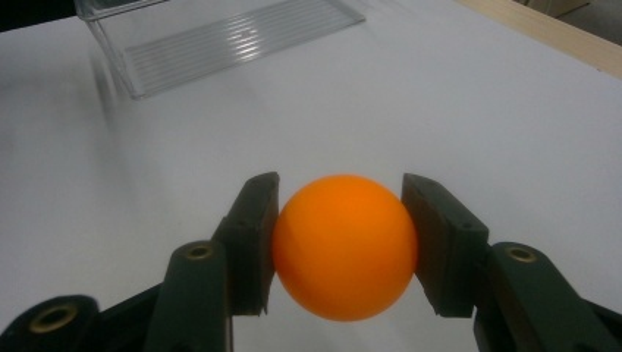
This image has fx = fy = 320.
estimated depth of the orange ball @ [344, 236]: 7.2cm
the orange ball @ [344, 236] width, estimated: 3.6cm
